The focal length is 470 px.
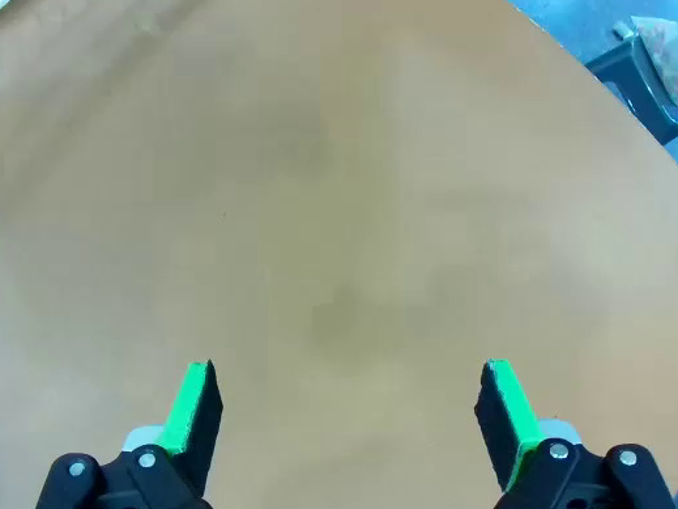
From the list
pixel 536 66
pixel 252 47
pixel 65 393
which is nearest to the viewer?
pixel 65 393

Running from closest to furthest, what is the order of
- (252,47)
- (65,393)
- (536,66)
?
(65,393), (252,47), (536,66)

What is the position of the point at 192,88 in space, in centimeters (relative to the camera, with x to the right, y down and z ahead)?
(-10.3, -11.5, 30.6)

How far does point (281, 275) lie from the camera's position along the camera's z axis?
0.301 metres

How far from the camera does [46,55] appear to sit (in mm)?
293

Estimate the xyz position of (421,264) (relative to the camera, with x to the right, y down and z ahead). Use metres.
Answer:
(0.055, 0.007, 0.314)

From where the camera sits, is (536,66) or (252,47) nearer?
(252,47)

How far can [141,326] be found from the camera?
0.933 feet

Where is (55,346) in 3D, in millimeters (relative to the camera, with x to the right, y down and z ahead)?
(-190, 61, 274)

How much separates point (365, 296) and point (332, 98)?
0.452ft

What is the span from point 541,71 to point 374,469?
332 millimetres

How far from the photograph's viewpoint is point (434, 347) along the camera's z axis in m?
0.308

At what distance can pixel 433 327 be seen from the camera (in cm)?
31.0

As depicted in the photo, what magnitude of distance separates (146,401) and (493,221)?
26.6cm

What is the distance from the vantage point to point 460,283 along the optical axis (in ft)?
1.037

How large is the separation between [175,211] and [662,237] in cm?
39.4

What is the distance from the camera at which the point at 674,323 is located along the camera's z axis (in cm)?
34.0

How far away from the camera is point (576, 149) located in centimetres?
34.3

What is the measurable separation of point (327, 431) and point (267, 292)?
0.098 m

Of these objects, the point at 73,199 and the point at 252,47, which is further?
the point at 252,47

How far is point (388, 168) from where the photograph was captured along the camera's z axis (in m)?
0.318

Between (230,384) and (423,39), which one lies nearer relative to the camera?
(230,384)

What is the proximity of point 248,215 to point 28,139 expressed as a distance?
0.586 ft
